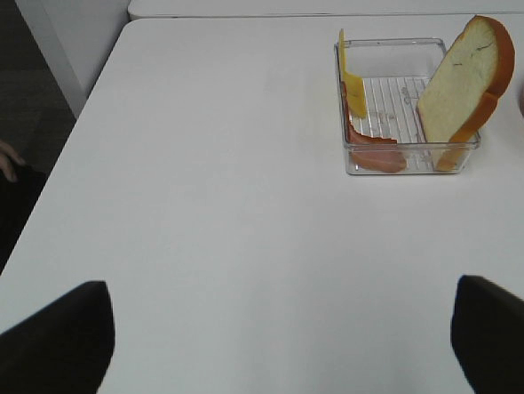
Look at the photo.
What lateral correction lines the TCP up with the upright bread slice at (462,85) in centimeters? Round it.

Right 18 centimeters.

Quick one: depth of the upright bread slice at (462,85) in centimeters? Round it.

Around 44 centimeters.

